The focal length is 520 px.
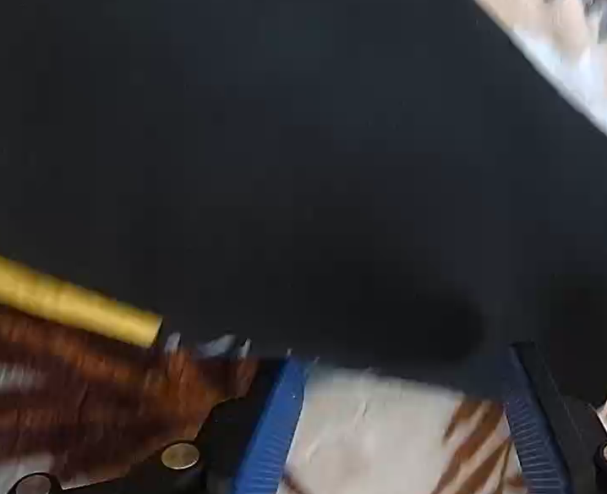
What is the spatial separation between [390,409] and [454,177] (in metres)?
0.067

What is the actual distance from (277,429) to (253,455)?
1.5 centimetres

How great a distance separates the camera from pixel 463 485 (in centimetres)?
16.1

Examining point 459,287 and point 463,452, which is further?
point 463,452

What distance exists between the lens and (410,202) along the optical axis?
127 millimetres

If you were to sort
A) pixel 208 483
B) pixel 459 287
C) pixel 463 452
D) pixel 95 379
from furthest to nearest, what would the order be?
pixel 463 452
pixel 459 287
pixel 95 379
pixel 208 483

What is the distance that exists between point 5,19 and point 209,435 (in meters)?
0.083

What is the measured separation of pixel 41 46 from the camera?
8.0 cm

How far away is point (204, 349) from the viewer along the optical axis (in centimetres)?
11.1

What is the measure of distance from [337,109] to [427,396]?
0.088m

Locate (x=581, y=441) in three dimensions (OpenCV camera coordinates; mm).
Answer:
(46, 34, 75)

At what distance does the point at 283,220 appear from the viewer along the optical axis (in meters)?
0.111

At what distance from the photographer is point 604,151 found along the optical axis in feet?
0.546

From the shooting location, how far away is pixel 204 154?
100 millimetres

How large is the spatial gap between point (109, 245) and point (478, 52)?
109 millimetres

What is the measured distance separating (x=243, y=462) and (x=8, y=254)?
55 millimetres

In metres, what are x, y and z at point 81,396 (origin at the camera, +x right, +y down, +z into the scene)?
(-0.046, 0.030, 0.097)

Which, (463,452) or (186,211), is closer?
(186,211)

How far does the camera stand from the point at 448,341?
0.141 meters

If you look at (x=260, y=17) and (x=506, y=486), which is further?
(x=506, y=486)

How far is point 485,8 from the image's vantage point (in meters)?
0.137

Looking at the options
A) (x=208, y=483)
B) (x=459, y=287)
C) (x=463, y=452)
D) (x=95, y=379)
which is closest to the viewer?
(x=208, y=483)

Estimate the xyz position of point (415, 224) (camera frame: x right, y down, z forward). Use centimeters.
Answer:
(2.8, -0.6, 12.8)
